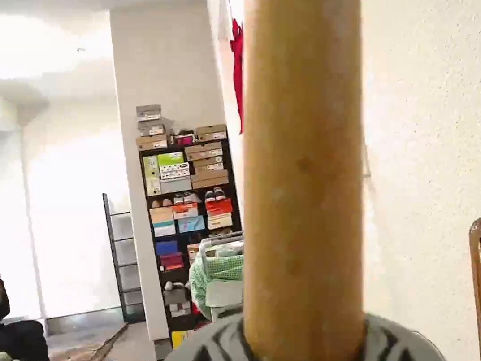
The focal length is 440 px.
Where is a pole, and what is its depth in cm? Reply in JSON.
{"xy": [301, 85], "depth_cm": 8.7}
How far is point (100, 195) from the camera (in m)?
5.445
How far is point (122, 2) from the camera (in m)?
3.770
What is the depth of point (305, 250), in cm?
8.7
